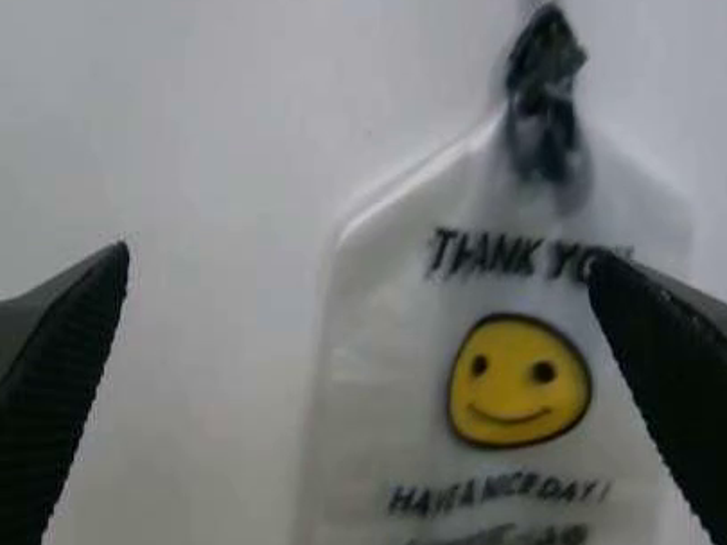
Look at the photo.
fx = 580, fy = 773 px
In this image, the depth of the point at (x=586, y=42) is roughly 45 cm.
The camera is separated from the point at (x=530, y=363) by 48 cm.
From the viewpoint of this photo, the point at (x=135, y=86) is 36 cm away.
The depth of the point at (x=650, y=2) is 47 cm.
The point at (x=155, y=228) lies at roughly 38 cm from the camera.
The z-distance from the camera to the point at (x=277, y=443) is 44 cm.
The point at (x=146, y=404) is at a depth of 40 cm.
